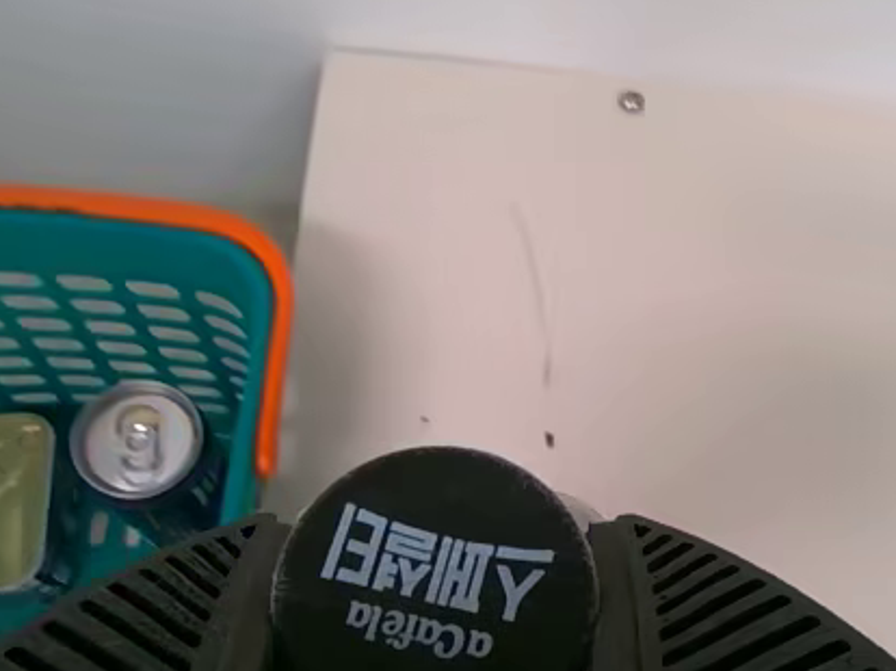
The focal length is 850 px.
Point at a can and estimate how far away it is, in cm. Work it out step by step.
Pixel: (143, 453)
Opposite edges: (100, 498), (204, 428)
Size in the image = √((204 − 100)² + (498 − 428)²) = 125 px
Actual size ≈ 5.2 cm
Depth = focal length × actual size / size in the image = 850 × 5.2 / 125 = 35.4 cm
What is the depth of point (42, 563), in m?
0.446
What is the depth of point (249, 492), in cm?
31.2
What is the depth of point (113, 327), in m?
0.441
